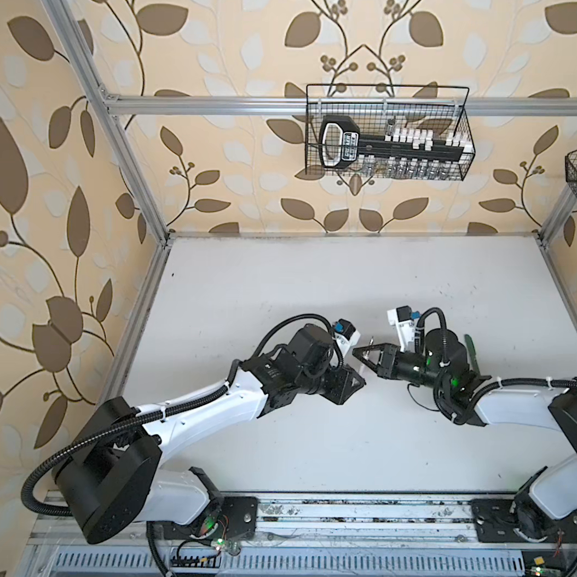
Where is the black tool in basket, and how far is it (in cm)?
(341, 145), 85.4 cm
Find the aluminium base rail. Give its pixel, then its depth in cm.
(298, 535), 73.8 cm
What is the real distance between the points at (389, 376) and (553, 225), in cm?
77.8
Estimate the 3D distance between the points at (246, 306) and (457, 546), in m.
0.694
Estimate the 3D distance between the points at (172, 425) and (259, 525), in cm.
41.2
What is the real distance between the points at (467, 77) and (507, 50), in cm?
8.9
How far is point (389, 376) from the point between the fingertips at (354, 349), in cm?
11.0
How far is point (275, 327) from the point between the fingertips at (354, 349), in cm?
17.6
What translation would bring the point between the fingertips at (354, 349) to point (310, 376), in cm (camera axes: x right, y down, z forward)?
-8.4, 1.5, -16.6
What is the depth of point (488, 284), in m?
1.106
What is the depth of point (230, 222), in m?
1.240
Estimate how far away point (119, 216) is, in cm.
105.2
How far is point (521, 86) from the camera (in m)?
0.911
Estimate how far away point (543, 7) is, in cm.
79.0
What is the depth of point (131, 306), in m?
1.120
